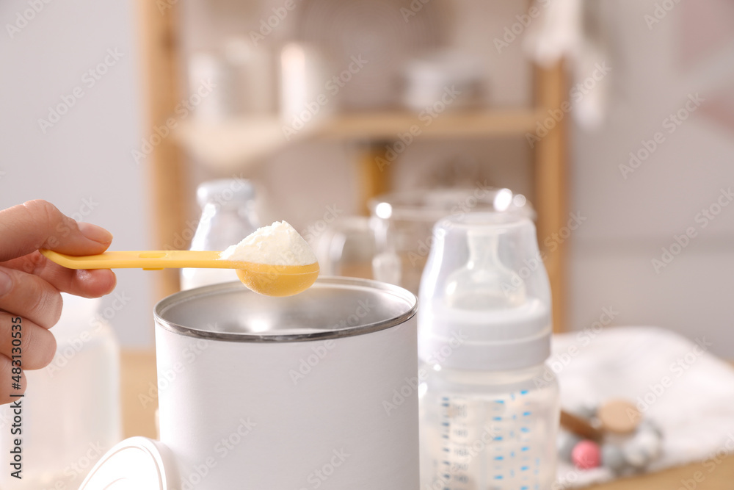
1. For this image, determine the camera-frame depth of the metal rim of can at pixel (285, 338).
approx. 45 centimeters
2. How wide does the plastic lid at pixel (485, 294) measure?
approx. 7 centimeters
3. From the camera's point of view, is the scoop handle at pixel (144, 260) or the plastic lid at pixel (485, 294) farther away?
the plastic lid
